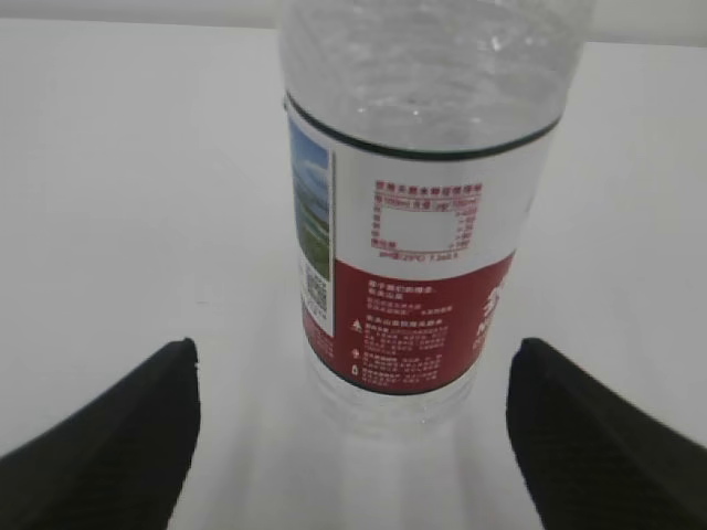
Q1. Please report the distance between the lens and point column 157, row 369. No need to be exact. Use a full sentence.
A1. The range from the camera to point column 157, row 369 is 10 cm.

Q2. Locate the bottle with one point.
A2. column 425, row 199

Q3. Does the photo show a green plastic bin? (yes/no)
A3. No.

